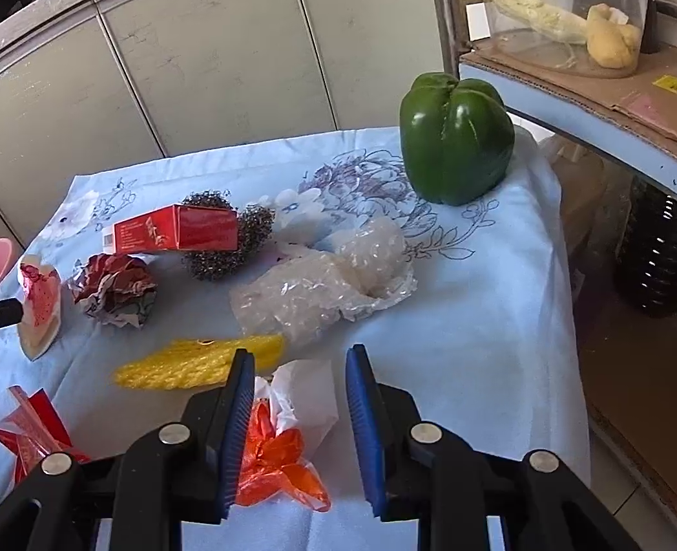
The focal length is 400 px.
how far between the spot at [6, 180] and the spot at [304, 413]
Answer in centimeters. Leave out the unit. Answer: 82.9
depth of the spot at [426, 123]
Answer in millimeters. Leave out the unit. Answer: 229
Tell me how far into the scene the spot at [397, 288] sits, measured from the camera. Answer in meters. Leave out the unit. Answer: 0.208
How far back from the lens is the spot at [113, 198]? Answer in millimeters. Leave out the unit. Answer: 385
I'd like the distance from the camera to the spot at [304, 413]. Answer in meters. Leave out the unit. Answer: 0.149
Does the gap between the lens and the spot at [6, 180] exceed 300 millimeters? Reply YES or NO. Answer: YES
